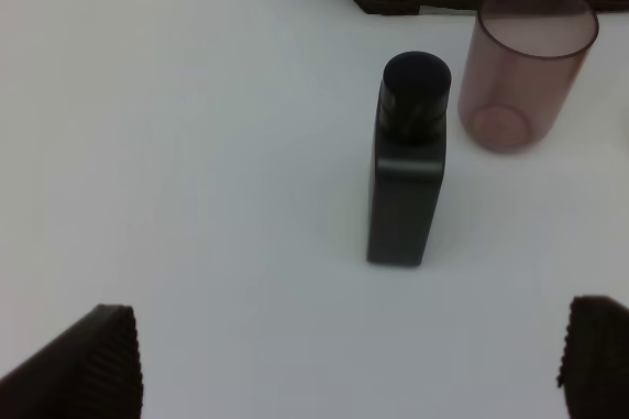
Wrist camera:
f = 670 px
how far to the dark pump bottle from the fingertips
Use cm.
=> approximately 19.1 cm
How far does the mauve cup sit to either side of the jaws in cm?
=> 12.0 cm to the right
How far ahead, along the approach direction, is the mauve cup from the gripper fingers in cm?
=> approximately 29.5 cm
